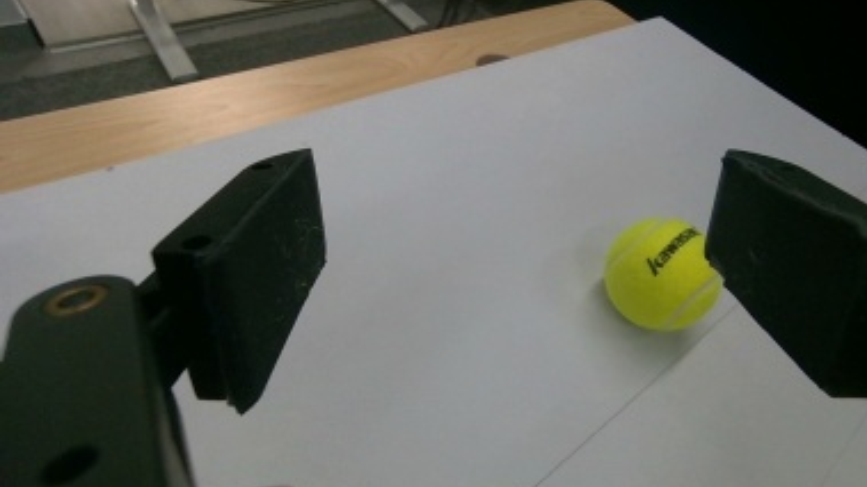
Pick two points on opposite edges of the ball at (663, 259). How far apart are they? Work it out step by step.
Physical size ≈ 6.3 cm
Opposite edges: (663, 218), (663, 330)
Size in pixels = 330 - 218 = 112 px
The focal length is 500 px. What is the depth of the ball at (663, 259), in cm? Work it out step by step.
Depth = focal length · physical size / size in pixels = 500 · 6.3 / 112 = 28.1 cm
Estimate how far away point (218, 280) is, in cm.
6.8
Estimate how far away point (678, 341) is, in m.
0.307
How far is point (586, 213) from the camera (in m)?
0.365
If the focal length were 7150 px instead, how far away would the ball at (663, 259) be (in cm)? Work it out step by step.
Depth = focal length · physical size / size in pixels = 7150 · 6.3 / 112 = 402.2 cm
